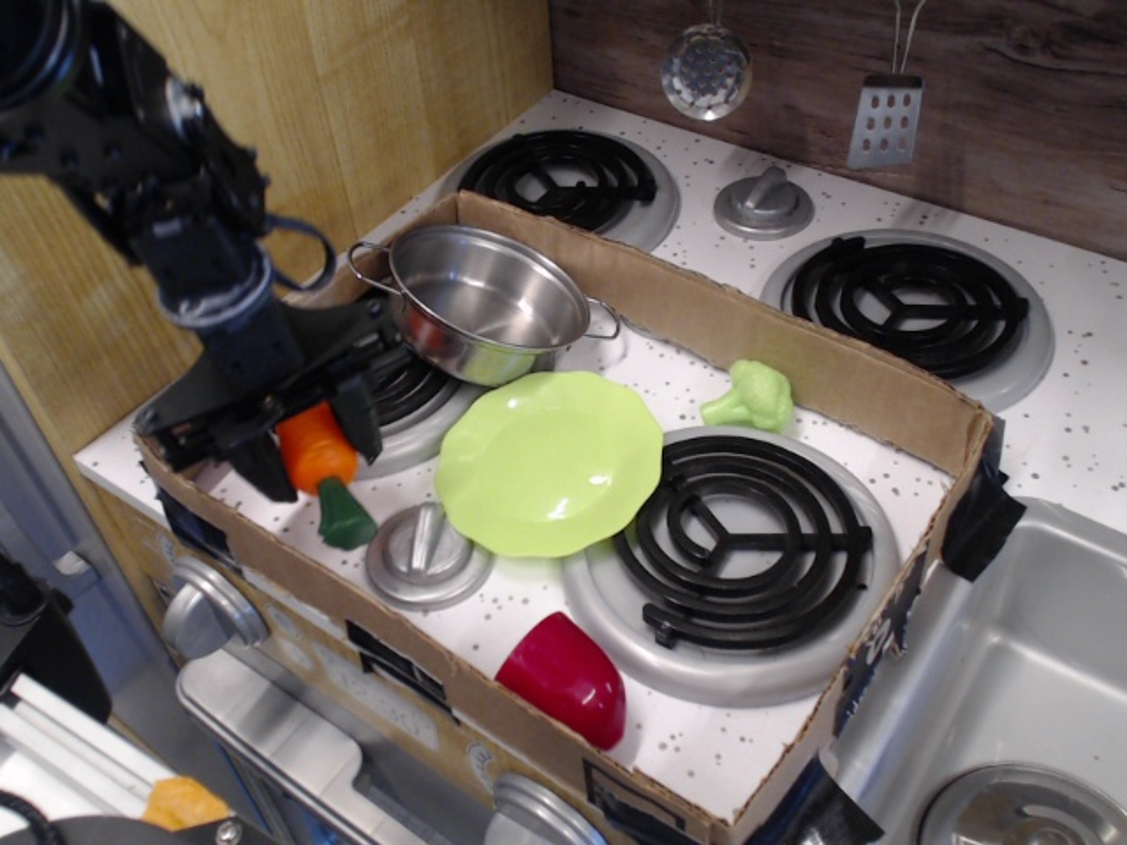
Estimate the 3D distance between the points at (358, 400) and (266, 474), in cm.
4.8
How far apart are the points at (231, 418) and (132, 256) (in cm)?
7.9
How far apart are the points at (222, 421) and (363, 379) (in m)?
0.055
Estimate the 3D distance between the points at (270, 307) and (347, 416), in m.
0.064
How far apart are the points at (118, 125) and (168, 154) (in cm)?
2.8
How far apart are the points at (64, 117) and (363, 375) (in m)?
0.166
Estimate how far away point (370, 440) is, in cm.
43.6
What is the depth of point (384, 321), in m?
0.405
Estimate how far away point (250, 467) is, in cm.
41.5
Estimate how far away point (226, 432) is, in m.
0.403
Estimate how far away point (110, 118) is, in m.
0.271
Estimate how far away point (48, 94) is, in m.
0.238
